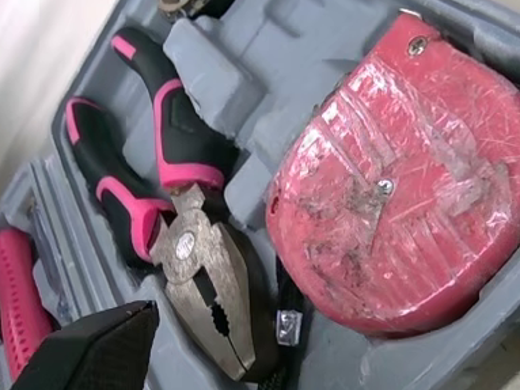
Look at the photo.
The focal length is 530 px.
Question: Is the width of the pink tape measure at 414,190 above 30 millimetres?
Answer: Yes.

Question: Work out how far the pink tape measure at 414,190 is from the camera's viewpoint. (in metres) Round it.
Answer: The camera is 0.10 metres from the pink tape measure at 414,190.

